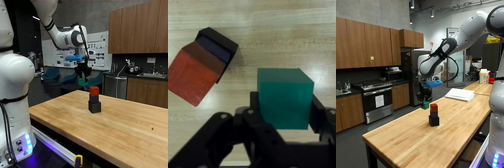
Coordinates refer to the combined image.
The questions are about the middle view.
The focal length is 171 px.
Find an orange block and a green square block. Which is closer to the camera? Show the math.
Orange block: pixel (190, 78), depth ≈ 18.5 cm
Green square block: pixel (285, 105), depth ≈ 15.2 cm
Compare the depths: 15.2 < 18.5
Closer to the camera: green square block
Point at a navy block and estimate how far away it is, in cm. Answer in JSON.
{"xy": [214, 49], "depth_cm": 24.3}
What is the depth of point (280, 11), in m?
0.311
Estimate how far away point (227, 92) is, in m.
0.375
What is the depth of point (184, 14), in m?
0.317
